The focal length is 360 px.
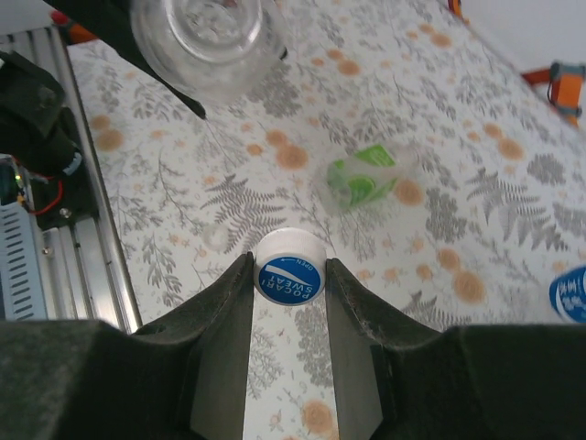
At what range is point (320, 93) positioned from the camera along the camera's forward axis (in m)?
0.591

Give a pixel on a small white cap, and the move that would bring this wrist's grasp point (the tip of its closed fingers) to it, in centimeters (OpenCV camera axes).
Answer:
(288, 270), offset (-0.1, 0.1, -1.0)

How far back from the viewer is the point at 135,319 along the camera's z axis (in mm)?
405

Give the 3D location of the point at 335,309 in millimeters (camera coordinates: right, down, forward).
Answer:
(13, 28, 113)

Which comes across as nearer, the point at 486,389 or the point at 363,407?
the point at 486,389

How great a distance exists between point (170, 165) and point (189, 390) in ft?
1.596

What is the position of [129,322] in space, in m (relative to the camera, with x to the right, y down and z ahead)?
(-0.186, 0.117, 0.403)

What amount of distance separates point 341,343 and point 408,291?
36.2cm

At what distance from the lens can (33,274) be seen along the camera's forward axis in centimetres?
42.2

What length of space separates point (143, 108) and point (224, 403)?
560 millimetres

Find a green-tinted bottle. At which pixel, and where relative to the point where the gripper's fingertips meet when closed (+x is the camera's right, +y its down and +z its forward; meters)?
[362,181], offset (0.084, -0.064, 0.294)

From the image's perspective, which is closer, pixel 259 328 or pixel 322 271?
pixel 322 271

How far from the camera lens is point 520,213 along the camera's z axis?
1.641 ft

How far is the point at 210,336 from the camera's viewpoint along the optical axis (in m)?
0.071

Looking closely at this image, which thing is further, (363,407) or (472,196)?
(472,196)

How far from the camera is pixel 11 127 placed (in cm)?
37.6

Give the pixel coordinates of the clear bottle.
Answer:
[206, 41]

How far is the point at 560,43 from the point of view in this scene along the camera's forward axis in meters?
0.595

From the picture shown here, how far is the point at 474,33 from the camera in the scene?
69.5 cm

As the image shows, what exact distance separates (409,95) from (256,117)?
0.849 ft
